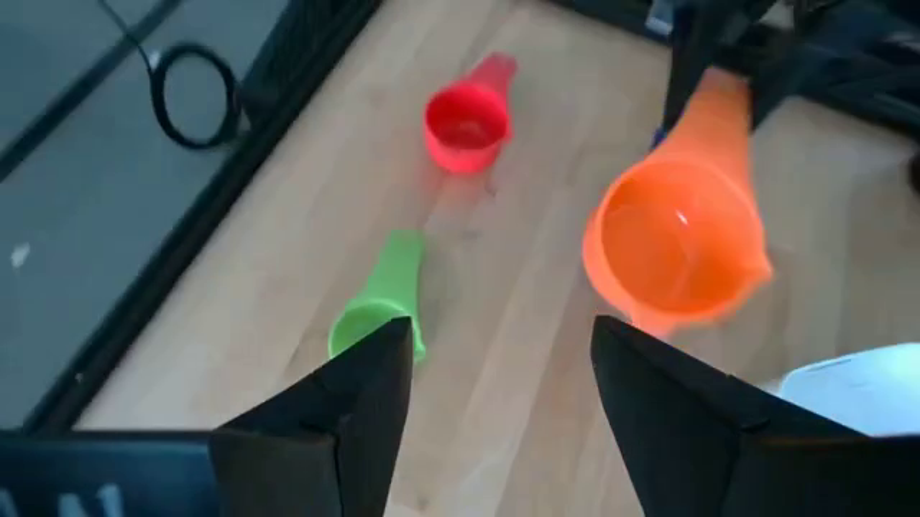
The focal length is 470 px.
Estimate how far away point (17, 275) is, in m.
1.261
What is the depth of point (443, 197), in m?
0.432
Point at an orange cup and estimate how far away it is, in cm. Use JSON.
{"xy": [676, 243], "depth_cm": 24.1}
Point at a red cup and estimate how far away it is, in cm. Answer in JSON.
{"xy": [467, 117], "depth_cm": 43.8}
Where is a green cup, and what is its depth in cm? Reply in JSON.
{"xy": [384, 302], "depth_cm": 35.4}
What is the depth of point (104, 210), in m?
1.377
